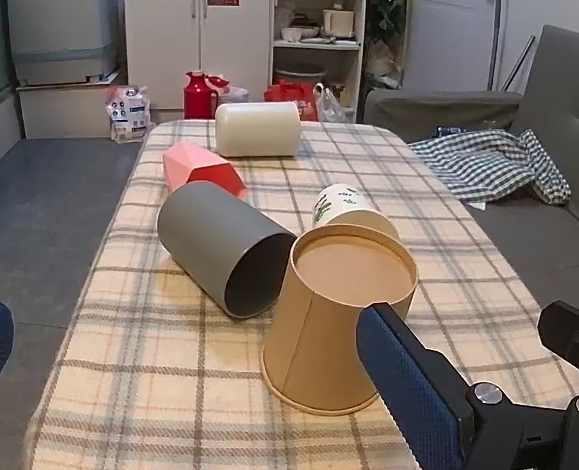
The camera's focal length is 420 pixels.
Seen from the camera, which is farther off, the point at 84,112 or the point at 497,78? Reply in plain English. It would be the point at 84,112.
Need depth of the point at 271,382 from the camera. Reply in plain English. Roughly 25.6cm.
Depth check: which is nearer the camera, the point at 82,455 or the point at 245,354? Reply in plain English. The point at 82,455 is in front.
